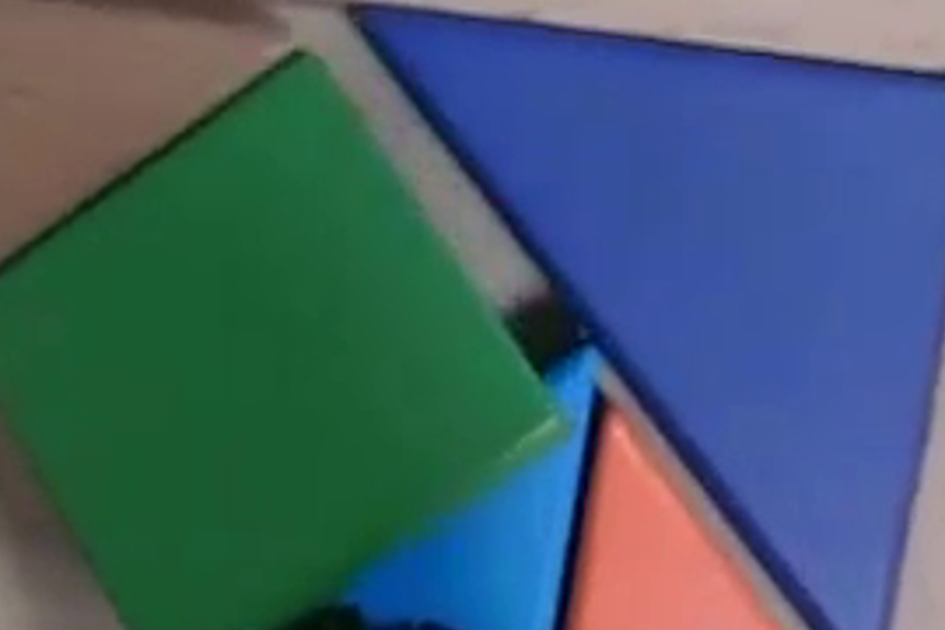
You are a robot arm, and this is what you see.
1. Suppose the robot spins its wrist half a turn around the camera's viewing axis. Would the dark blue triangle then appear left or right of the green square? Return JSON.
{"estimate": "left"}
2. Starting at the middle of the photo, does the path to the green square head away from or towards the left border? Return JSON.
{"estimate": "towards"}
